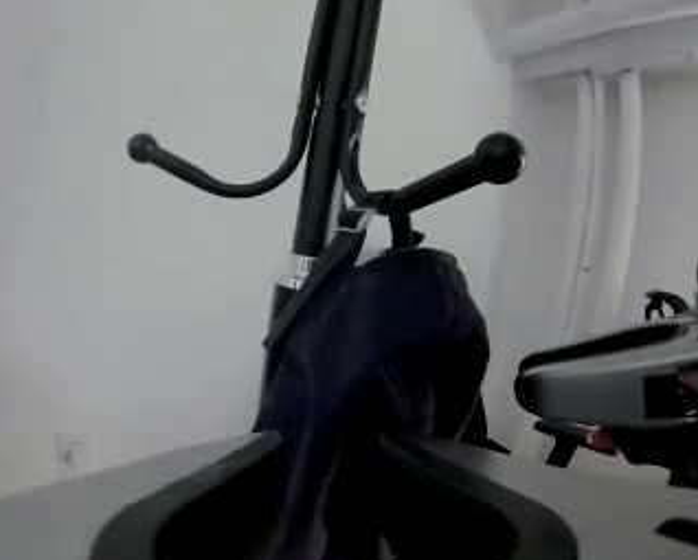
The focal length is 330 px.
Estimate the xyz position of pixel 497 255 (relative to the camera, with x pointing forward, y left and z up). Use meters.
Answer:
(1.479, -0.691, 0.110)

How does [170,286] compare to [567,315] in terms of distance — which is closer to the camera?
[170,286]

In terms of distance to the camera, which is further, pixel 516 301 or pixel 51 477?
pixel 516 301

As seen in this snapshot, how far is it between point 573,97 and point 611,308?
101.2 cm

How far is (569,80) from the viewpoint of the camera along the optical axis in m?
1.274

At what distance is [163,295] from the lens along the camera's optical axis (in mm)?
745

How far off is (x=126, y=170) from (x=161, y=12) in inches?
16.21

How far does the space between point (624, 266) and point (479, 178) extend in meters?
1.415

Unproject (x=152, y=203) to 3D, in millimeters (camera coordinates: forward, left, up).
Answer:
(695, 461, 180)

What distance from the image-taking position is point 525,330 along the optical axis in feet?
4.773

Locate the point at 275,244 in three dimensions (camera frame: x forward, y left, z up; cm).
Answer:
(88.5, 20.0, 9.6)

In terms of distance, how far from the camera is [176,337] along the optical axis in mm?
779

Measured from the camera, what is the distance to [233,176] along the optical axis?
79.0 centimetres

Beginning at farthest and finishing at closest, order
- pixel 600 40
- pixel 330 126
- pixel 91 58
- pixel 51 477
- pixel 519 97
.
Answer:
pixel 519 97, pixel 600 40, pixel 51 477, pixel 91 58, pixel 330 126

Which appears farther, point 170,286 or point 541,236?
point 541,236

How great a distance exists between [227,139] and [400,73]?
0.648 meters

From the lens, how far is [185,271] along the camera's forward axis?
76.7 centimetres

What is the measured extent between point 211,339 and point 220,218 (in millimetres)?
319

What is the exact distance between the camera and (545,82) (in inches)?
54.09

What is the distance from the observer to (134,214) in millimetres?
678

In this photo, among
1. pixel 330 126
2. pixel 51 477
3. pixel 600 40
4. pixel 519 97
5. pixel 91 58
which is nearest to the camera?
pixel 330 126

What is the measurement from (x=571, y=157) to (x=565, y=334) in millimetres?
806

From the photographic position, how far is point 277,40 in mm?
777
